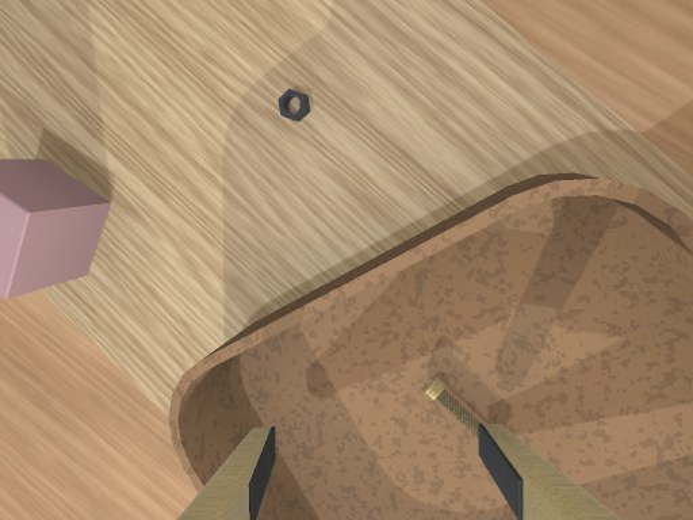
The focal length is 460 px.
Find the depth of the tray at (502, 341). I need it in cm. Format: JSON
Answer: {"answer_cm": 15.9}
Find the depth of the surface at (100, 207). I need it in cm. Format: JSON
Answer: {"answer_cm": 19.4}
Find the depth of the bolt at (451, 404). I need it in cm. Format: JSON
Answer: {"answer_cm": 16.3}
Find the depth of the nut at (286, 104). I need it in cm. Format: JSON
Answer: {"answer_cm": 16.4}
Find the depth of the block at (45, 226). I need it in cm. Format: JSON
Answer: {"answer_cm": 17.3}
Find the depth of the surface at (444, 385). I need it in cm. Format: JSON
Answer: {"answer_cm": 16.4}
